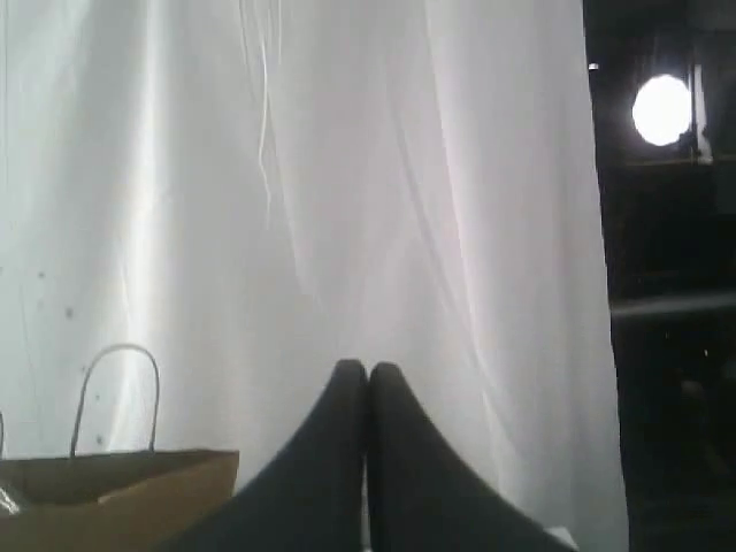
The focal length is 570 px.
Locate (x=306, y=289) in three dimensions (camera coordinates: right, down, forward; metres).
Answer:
(-0.081, 0.051, 0.765)

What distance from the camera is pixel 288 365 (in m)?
0.776

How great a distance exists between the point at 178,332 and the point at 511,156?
1.658ft

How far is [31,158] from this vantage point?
74.5cm

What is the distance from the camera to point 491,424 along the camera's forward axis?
2.537 ft

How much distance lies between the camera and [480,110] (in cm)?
74.7

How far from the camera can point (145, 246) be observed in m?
0.747

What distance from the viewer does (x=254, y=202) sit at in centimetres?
74.6

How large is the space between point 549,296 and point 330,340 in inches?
11.85

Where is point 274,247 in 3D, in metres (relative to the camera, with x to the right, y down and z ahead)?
(-0.123, -0.005, 0.757)

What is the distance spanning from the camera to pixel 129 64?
73.0cm

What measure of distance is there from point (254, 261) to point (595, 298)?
0.460 meters

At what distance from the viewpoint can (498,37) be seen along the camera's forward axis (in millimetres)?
737

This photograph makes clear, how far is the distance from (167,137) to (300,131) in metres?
0.170
